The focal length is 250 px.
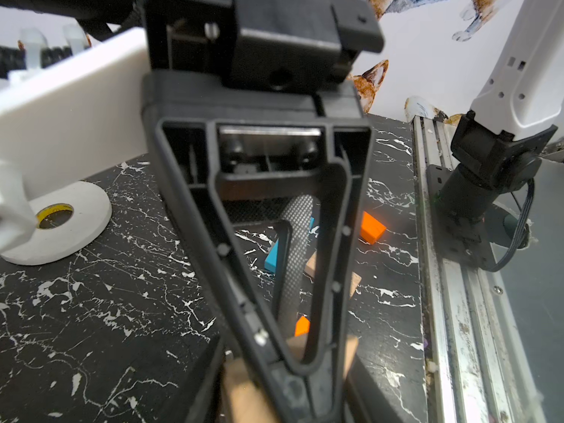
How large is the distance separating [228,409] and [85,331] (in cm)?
25.1

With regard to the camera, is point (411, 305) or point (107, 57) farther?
point (411, 305)

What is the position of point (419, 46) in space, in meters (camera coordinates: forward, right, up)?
(0.513, 0.281, 0.316)

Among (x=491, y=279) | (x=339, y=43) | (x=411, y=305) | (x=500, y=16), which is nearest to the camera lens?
(x=339, y=43)

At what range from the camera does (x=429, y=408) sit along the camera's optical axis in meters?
0.231

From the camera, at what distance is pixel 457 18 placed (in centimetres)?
46.7

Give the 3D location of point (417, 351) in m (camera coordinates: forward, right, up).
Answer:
(0.262, 0.137, -0.133)

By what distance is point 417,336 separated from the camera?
10.74 inches

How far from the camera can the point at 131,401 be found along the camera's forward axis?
0.212 m

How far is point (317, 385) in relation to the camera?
0.065 metres

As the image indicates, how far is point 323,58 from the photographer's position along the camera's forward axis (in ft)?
0.198

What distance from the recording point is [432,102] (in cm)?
56.7

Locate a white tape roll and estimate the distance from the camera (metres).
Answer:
(58, 223), 0.313 metres

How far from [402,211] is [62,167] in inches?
15.93

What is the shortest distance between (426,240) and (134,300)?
0.368m

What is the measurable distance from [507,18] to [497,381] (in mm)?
547

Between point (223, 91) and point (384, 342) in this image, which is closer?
point (223, 91)

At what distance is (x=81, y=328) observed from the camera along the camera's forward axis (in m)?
0.243
